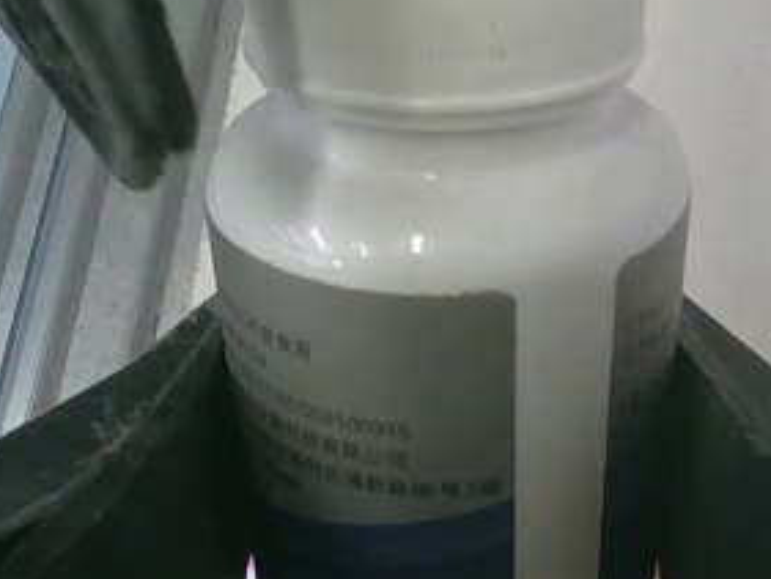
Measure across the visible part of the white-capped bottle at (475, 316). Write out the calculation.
Real size ≈ 4.5 cm
Opposite edges: (223, 316), (676, 316)
Size in pixels = 676 − 223 = 453 px
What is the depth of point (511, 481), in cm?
10.2
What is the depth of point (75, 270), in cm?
36.0
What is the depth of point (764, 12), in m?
0.35
